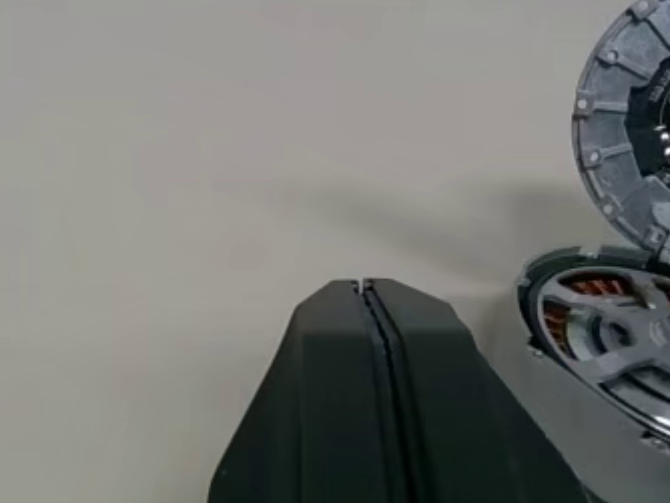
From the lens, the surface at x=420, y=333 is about 3.0 inches away.
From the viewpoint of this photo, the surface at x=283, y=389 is 2.9 inches away.
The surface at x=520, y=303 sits 8.4 inches from the camera.
